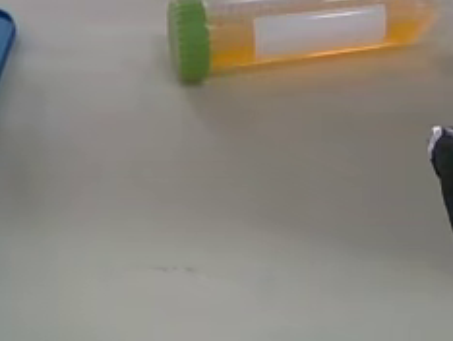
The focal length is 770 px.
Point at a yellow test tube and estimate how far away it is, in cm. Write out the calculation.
Location: (217, 35)
Edge pixels: (169, 41), (432, 23)
Size in pixels = √((432 − 169)² + (41 − 23)²) = 264 px
Real size ≈ 11.4 cm
Depth = focal length × real size / size in pixels = 770 × 11.4 / 264 = 33.2 cm
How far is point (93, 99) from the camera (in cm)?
33.1
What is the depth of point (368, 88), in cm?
32.4
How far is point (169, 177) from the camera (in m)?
0.295
